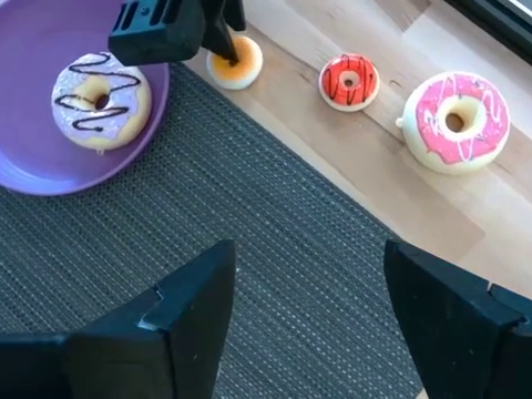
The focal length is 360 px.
1. In the camera image, does the red donut seen at 349,81 fail to be on the gripper's left? Format: JSON
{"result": "yes"}
2. Say the red donut seen at 349,81 is blown rightward. Does it drift toward the edge or the middle of the image? Format: JSON
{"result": "the edge"}
3. After img = np.fliplr(img), which side of the white drizzled donut seen at 96,100 is the pink donut seen at 457,116 on, left or right? Format: JSON
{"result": "left"}
4. Suppose a hand passes sideways just in front of the lens, blocking the pink donut seen at 457,116 later than the white drizzled donut seen at 96,100. From which side, right or left, did it enter? Format: JSON
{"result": "left"}
